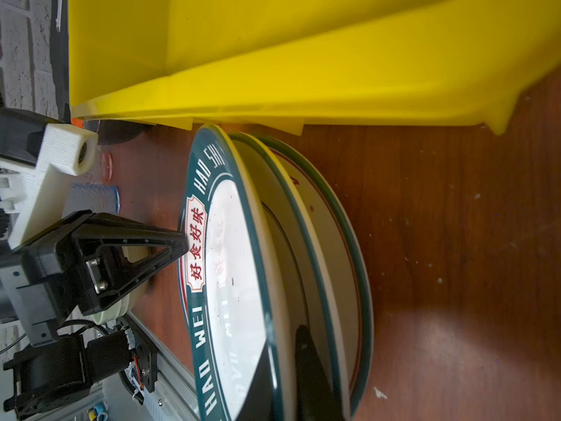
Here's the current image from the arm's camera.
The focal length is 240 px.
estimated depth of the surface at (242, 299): 16.2 centimeters
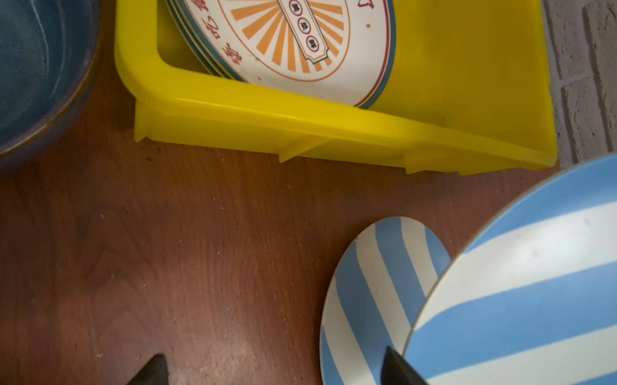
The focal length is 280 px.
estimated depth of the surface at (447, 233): 36.2 centimeters
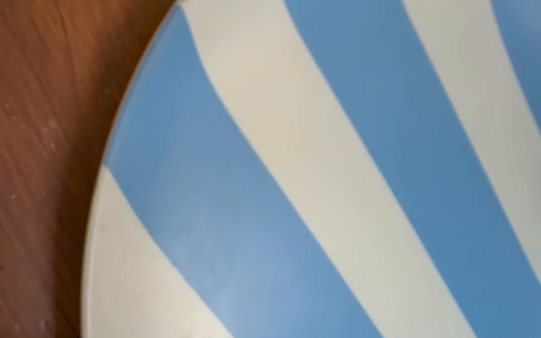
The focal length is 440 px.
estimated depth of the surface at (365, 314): 14.3 centimeters
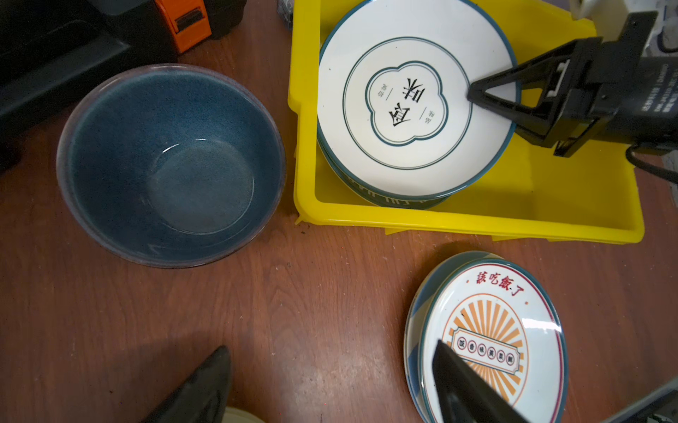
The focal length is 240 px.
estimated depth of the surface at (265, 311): 22.9 centimeters
